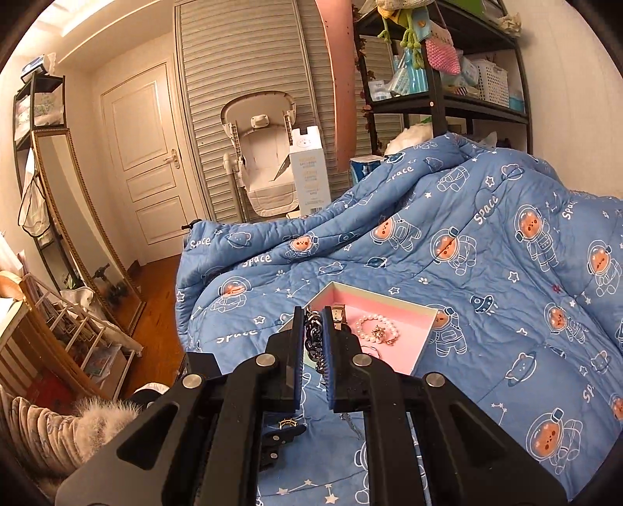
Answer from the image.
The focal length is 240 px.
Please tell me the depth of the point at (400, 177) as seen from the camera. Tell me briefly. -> The point at (400, 177) sits 53 centimetres from the camera.
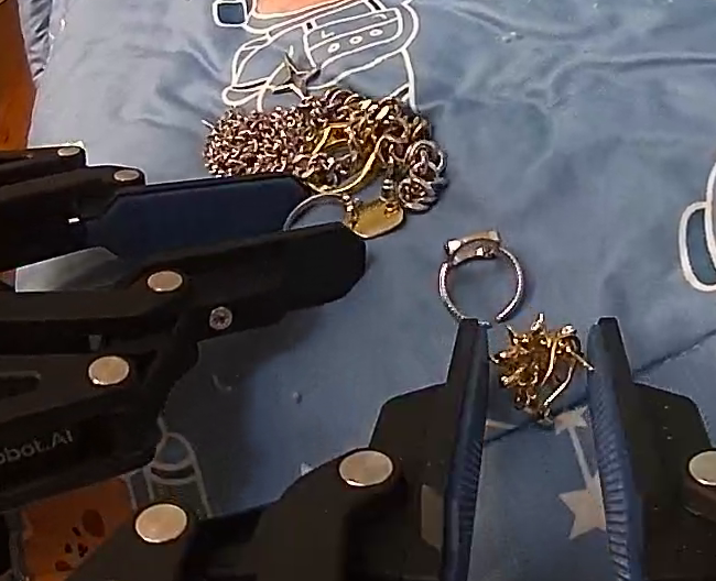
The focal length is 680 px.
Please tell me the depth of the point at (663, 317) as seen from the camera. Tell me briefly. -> The point at (663, 317) sits 13 centimetres from the camera.
